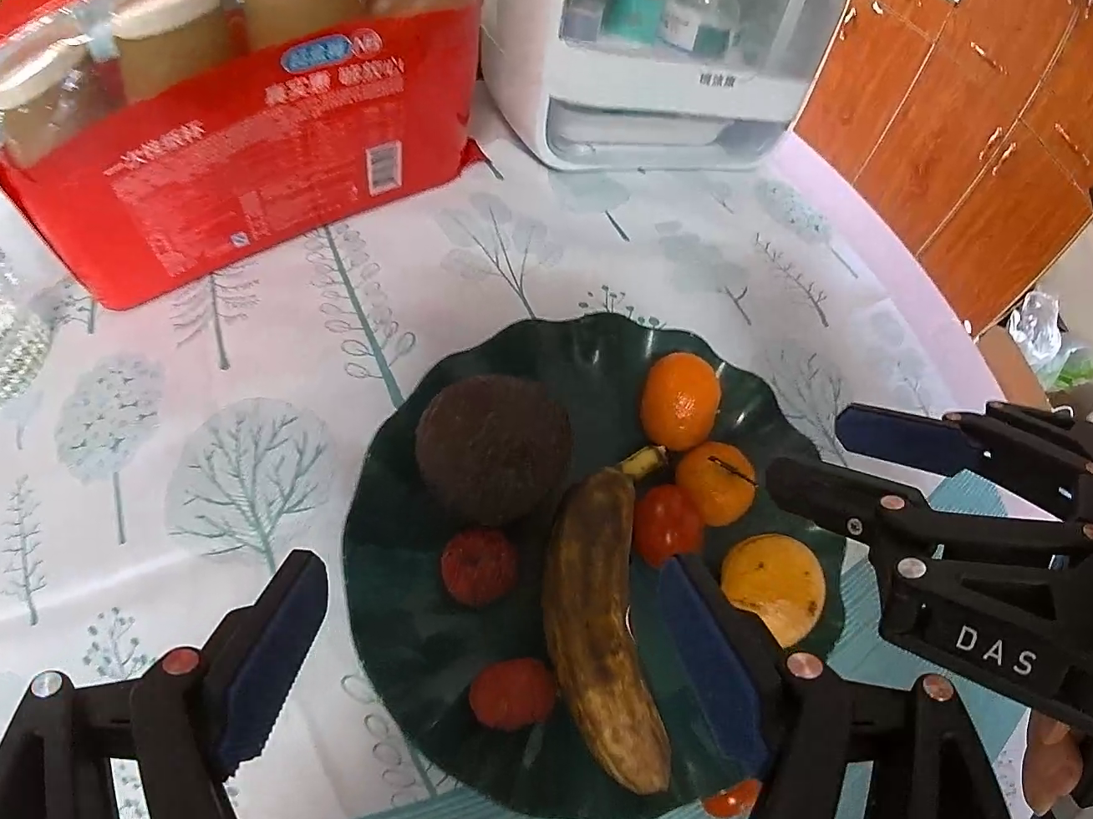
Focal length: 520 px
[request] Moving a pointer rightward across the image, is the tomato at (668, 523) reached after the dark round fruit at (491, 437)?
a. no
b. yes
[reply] b. yes
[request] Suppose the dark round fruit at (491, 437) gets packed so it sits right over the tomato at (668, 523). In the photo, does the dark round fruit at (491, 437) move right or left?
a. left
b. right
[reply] b. right
